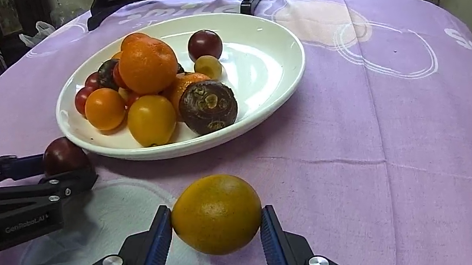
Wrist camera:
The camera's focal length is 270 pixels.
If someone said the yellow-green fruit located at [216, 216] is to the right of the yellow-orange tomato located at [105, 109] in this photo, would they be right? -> yes
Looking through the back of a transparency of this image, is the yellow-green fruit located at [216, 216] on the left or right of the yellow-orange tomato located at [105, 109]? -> left
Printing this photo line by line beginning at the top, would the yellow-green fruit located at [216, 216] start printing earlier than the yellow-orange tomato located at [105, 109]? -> no
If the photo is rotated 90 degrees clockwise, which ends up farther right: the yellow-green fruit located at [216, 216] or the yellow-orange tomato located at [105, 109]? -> the yellow-orange tomato
